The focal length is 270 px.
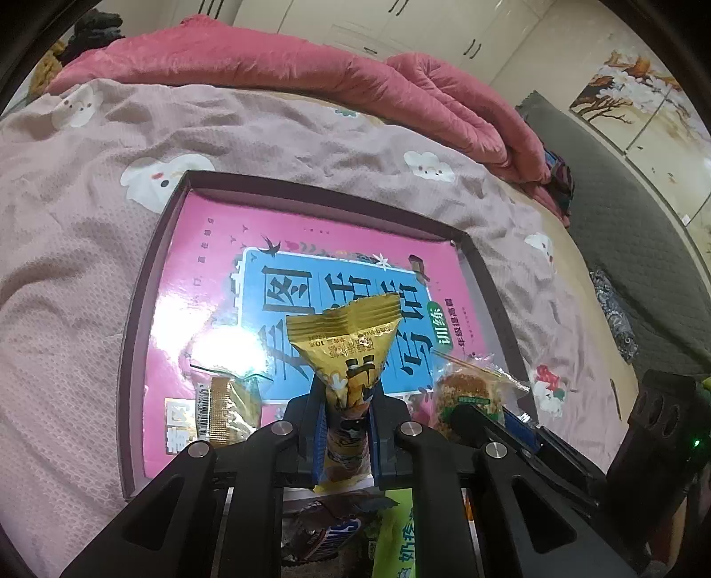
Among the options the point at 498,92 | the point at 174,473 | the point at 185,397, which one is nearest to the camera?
the point at 174,473

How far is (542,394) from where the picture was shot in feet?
0.867

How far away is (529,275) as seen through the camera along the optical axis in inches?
13.32

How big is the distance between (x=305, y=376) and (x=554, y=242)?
949 millimetres

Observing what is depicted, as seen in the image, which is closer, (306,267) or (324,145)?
(306,267)

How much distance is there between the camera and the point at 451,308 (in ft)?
0.841

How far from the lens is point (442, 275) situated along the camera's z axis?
0.905 feet

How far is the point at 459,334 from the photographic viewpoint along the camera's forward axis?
0.799 ft

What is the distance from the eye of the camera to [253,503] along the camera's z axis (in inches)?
1.87

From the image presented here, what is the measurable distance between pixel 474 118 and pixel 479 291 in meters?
0.737

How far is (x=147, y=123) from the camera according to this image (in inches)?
7.61

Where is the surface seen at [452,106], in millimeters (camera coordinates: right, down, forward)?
(325, -630, 660)

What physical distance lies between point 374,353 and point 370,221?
198mm

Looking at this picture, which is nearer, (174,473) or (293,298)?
(174,473)

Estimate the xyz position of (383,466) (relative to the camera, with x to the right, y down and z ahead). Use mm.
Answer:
(9, 45, 67)

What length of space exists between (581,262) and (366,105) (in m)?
1.058

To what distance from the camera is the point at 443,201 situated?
324 mm

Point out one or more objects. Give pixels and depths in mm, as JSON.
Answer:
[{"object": "yellow packet", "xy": [347, 351], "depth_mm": 90}]
